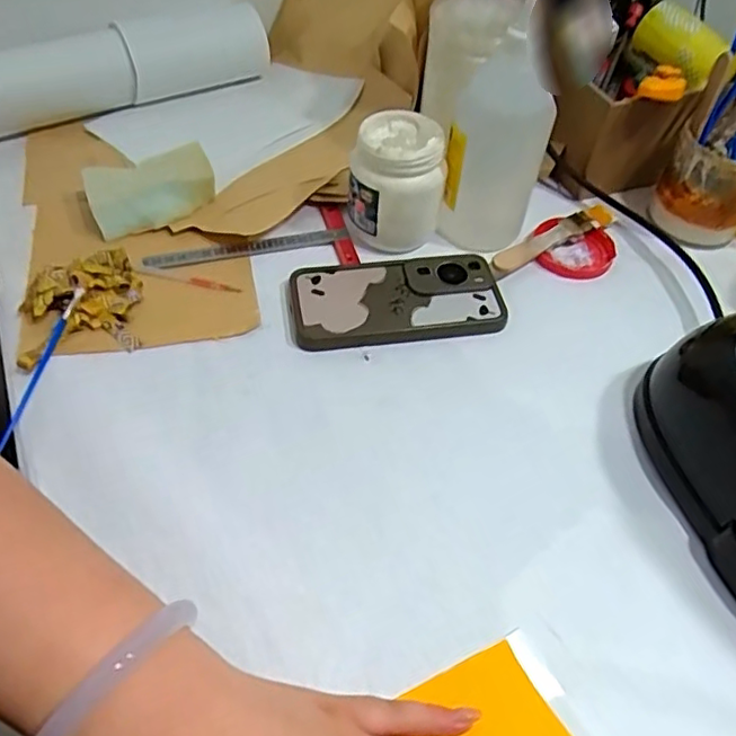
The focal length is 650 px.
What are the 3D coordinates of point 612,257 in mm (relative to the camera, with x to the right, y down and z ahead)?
(210, -95, 556)

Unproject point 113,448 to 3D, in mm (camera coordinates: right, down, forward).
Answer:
(-165, 52, 427)

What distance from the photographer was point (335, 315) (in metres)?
0.492

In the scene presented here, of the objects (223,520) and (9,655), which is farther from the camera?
(223,520)

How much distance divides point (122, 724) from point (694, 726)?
0.279 meters

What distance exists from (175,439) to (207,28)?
0.475 m

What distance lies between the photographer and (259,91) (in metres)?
0.707

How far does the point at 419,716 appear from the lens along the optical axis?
328 millimetres

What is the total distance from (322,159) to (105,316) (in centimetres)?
24.1

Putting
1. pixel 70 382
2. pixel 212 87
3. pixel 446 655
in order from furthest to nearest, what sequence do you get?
pixel 212 87 > pixel 70 382 > pixel 446 655

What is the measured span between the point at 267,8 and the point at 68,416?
57.9 cm

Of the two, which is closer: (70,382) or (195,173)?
(70,382)

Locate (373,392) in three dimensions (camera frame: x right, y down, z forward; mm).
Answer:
(4, 17, 460)

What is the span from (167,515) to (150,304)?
0.177 meters

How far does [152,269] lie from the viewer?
1.723 ft

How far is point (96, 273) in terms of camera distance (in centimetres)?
50.4

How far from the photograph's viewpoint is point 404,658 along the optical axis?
352 mm

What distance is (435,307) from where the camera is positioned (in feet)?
1.655

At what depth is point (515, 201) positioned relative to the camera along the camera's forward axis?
1.813 feet

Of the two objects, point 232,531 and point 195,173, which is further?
point 195,173

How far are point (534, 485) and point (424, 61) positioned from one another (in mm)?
374

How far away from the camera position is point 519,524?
407 millimetres

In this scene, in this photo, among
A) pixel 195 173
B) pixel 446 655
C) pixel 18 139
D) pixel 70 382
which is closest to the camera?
pixel 446 655
